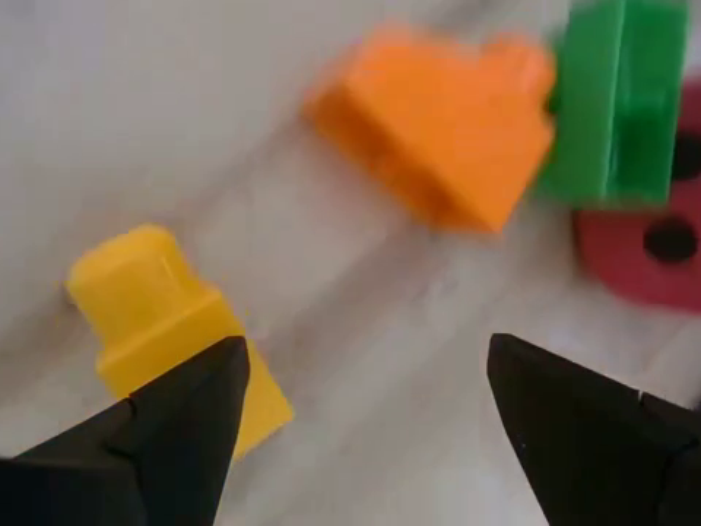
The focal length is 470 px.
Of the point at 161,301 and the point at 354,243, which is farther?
the point at 354,243

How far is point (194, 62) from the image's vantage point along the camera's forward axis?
0.369 feet

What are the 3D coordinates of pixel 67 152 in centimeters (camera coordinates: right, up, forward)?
(-6.5, 2.5, 10.4)

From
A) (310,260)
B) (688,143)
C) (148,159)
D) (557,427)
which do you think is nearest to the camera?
(557,427)

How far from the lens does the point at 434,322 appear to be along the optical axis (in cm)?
15.3

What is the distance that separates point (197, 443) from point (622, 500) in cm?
6.4

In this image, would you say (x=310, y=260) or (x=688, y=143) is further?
(x=688, y=143)

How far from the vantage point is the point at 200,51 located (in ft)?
0.369

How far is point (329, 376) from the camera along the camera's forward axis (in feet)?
0.461

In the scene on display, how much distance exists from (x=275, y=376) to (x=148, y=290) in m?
0.050

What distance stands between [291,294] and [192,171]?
4.2 centimetres

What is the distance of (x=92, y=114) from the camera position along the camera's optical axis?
105 millimetres

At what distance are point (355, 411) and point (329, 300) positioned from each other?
1.47 inches

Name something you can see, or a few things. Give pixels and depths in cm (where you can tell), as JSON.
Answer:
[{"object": "yellow brick", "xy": [162, 336], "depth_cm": 9.8}, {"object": "orange brick", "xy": [440, 123]}]

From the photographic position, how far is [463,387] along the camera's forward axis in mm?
165

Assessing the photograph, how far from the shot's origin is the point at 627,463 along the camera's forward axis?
0.067m

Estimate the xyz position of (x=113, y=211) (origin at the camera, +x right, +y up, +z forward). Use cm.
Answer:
(-5.7, 1.2, 11.0)

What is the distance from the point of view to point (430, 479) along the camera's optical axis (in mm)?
163
